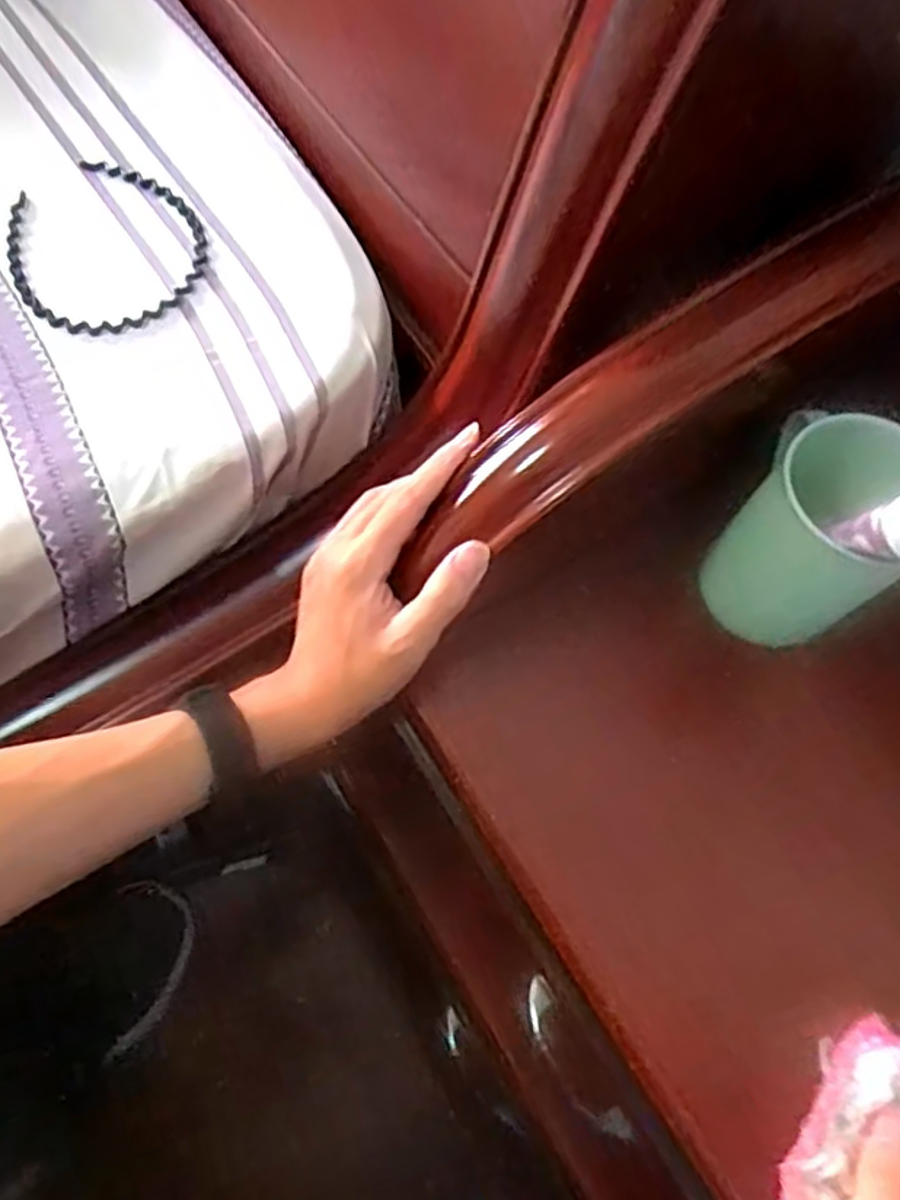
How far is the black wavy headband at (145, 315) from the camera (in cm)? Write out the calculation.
Opposite edges: (5, 252), (209, 252)
True size ≈ 12.9 cm
Size in the image = 209 - 5 = 204 px
Focal length ≈ 840 px
Distance = focal length * true size / size in the image = 840 * 12.9 / 204 = 53.1 cm
